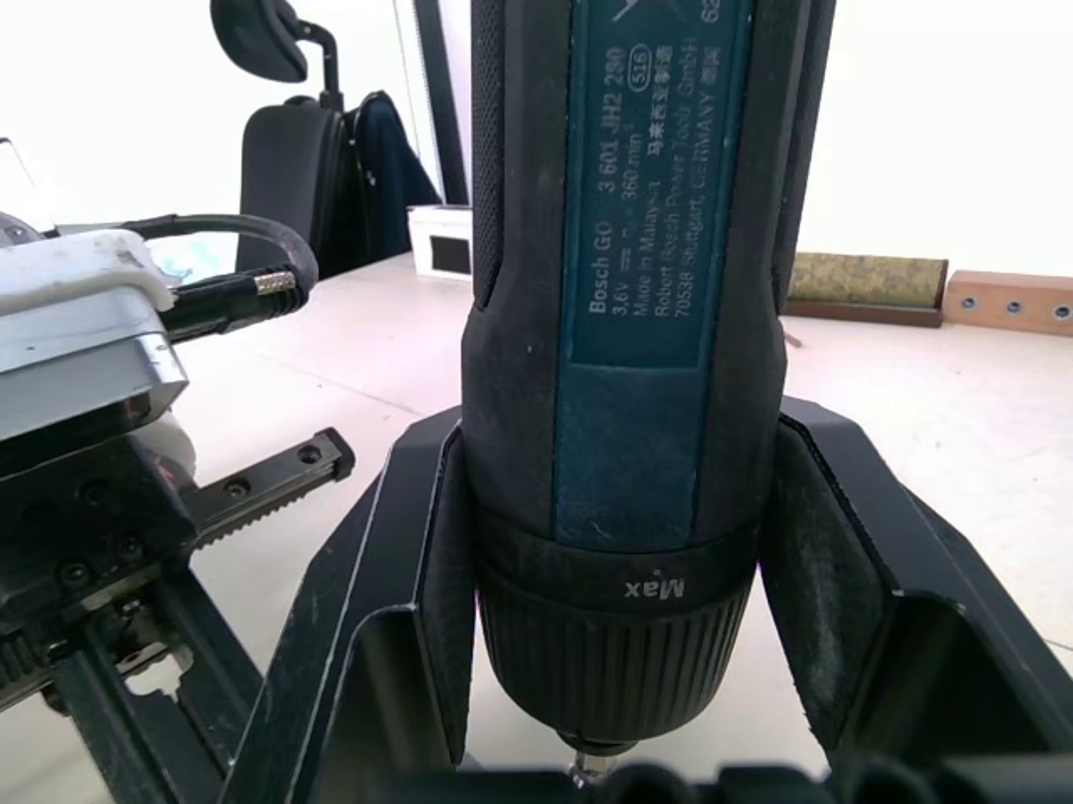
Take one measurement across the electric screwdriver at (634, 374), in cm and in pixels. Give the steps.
Physical span: about 3.4 cm
Endpoints: (464, 370), (784, 379)
Apparent span = sqrt((784 - 464)^2 + (379 - 370)^2) = 320 px
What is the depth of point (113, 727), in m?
0.119
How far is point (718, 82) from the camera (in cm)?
5.9
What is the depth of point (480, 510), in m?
0.078
